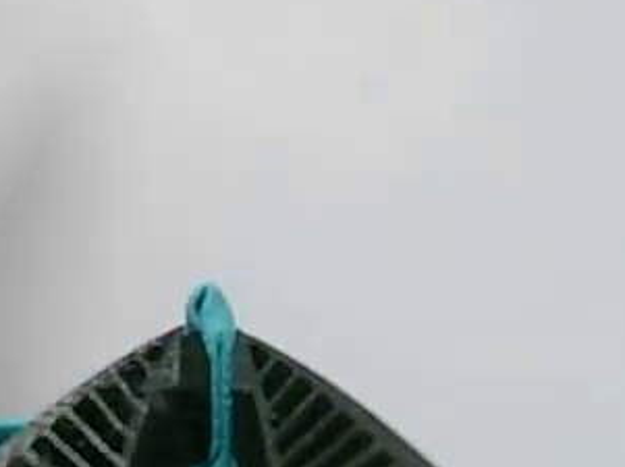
I'd like to know how much farther the point at [225, 131] is than the point at [584, 100] from where the camera is. A rough figure will do.
About 158mm
Which one is less deep in the scene, the point at [23, 233] or the point at [258, 225]?
The point at [258, 225]
Along the viewing direction, how far away is the point at [588, 380]? A rough figure will do.
About 503mm
what depth is the point at [90, 79] at
A rough figure will do.
About 820mm
Estimate depth: the point at [40, 260]. A rough figure will do.
About 795mm
What's the as-the-crow-flies distance from the point at [258, 225] to the point at [225, 131]? A rough figure will do.
About 88mm
